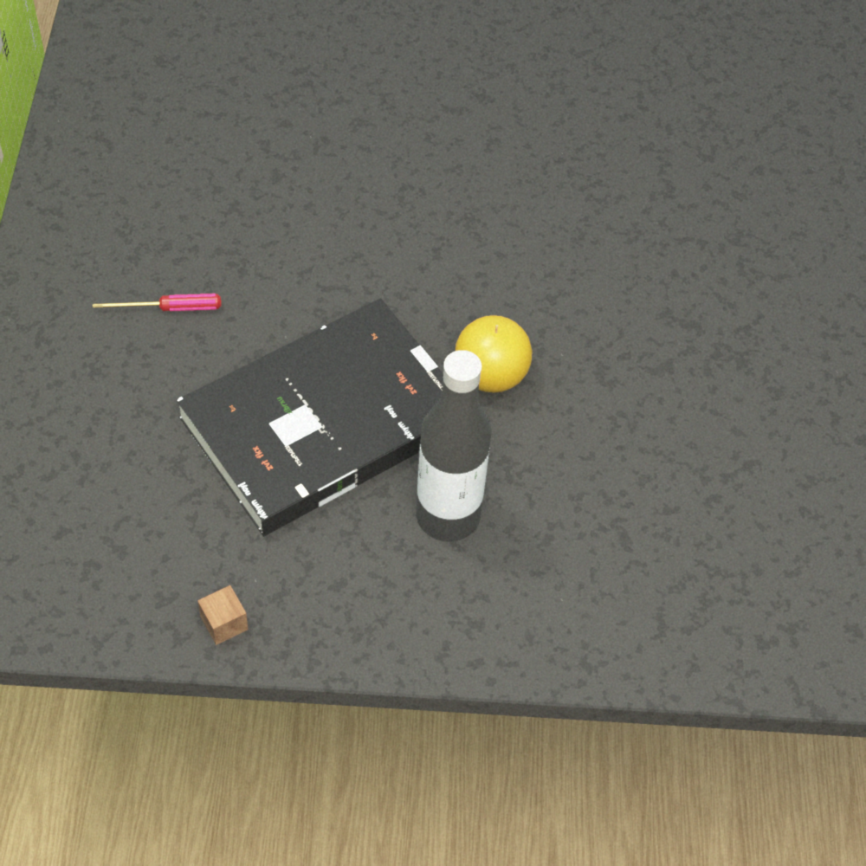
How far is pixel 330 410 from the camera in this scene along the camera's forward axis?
1.495 meters

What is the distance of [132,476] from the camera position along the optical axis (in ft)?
4.853

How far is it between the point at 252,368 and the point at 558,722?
0.771 m

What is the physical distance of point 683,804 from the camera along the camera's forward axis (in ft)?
6.574

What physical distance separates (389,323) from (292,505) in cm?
22.6

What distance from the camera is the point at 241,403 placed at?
4.905 feet

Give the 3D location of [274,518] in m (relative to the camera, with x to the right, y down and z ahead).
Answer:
(-0.143, 0.077, 1.436)

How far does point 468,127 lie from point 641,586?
1.927 ft

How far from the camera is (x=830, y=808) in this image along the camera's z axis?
201.0 centimetres

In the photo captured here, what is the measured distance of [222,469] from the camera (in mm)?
1472

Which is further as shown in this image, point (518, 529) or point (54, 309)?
point (54, 309)

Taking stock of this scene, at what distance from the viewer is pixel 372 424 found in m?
1.488

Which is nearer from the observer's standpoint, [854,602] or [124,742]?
[854,602]

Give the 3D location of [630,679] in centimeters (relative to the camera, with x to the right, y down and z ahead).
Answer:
(17.2, 21.5, 138.5)

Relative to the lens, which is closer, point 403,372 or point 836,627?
point 836,627

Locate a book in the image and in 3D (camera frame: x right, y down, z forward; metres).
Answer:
[316, 415], at (-0.109, -0.017, 1.492)

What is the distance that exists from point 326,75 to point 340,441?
513mm

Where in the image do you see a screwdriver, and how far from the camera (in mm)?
(177,302), 1577 mm

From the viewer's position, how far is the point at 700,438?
60.25 inches
